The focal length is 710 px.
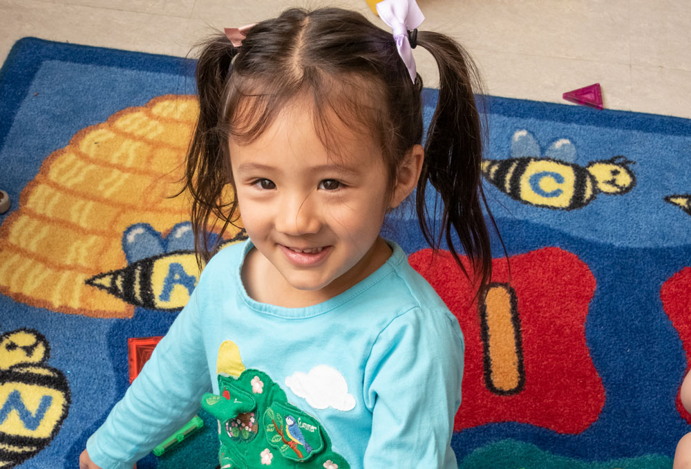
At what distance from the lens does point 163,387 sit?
85 centimetres

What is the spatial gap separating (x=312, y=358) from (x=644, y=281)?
0.75 metres

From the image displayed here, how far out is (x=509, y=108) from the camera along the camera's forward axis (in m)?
1.50

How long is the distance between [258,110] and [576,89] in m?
1.15

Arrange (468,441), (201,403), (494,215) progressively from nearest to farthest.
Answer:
1. (201,403)
2. (468,441)
3. (494,215)

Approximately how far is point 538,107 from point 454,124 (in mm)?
841

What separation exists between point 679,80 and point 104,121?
50.1 inches

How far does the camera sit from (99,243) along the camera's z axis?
4.04 feet

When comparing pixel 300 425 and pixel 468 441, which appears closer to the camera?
pixel 300 425

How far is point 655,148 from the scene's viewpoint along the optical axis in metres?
1.43

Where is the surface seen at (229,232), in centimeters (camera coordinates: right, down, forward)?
(-21, 0, 125)

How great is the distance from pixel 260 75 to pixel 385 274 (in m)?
0.23

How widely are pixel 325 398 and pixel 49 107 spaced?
0.99m

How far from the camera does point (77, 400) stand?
41.3 inches

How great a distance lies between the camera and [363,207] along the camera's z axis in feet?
2.04

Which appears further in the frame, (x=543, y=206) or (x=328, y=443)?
(x=543, y=206)

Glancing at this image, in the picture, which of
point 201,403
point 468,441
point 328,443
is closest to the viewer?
point 328,443

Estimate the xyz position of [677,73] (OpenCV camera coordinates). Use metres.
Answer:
(0.77, -0.37, 1.65)

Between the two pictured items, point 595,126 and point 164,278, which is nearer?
point 164,278

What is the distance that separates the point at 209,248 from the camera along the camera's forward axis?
1.21 m

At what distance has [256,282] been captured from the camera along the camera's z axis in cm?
79

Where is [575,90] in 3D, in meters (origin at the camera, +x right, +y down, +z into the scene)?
(0.50, -0.31, 1.55)

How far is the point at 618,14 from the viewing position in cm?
179
